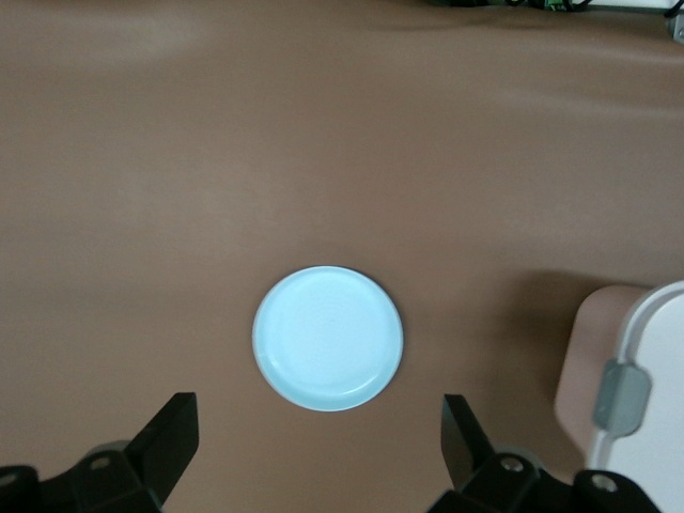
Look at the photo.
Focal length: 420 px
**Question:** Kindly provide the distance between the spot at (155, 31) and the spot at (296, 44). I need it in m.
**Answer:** Approx. 0.180 m.

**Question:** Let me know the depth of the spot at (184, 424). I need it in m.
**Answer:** Approx. 0.140 m.

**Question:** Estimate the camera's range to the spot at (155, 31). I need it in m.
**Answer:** Approx. 0.517 m.

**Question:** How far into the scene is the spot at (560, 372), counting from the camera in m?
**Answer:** Approx. 0.524 m.

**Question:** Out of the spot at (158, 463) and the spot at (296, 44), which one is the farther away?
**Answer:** The spot at (296, 44).

